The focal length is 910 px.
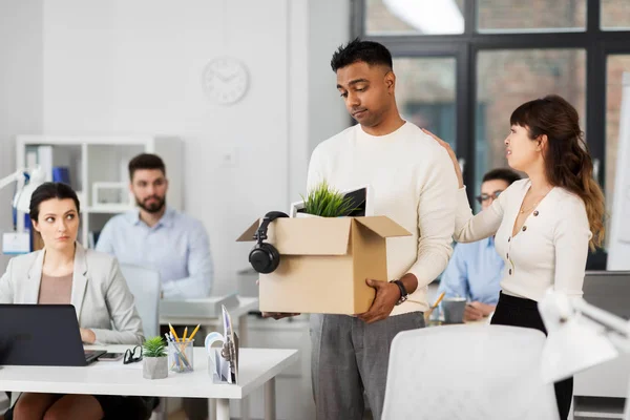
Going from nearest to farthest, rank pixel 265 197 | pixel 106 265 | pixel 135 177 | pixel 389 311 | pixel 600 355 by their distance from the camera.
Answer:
pixel 600 355, pixel 389 311, pixel 106 265, pixel 135 177, pixel 265 197

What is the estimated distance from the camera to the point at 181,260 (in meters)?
4.82

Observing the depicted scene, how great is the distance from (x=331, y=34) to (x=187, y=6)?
0.93 metres

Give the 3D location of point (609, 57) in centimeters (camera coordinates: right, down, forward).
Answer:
(187, -97, 579)

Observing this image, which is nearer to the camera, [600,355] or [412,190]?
[600,355]

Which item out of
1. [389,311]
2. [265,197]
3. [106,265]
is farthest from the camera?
[265,197]

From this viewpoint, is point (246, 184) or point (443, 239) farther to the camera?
point (246, 184)

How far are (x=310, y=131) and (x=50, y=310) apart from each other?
3153 mm

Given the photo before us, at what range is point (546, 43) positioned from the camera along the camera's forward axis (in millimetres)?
5801

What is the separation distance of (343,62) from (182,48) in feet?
11.8

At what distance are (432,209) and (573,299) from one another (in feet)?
3.40

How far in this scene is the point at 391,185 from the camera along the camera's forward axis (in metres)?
2.42

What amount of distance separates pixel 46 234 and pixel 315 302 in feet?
4.73

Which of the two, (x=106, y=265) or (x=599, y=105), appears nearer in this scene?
(x=106, y=265)

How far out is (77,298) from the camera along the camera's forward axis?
3.24 metres

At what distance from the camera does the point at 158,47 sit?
19.2 ft

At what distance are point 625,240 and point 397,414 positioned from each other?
3.21 m

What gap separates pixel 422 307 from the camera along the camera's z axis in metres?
2.46

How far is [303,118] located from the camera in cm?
570

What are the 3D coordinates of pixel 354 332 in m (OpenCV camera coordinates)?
(0.10, 0.32, 2.41)

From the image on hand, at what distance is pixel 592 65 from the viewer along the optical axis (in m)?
5.78

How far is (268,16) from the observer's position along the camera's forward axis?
18.8ft

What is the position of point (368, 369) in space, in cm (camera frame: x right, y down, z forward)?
(14, 42, 240)
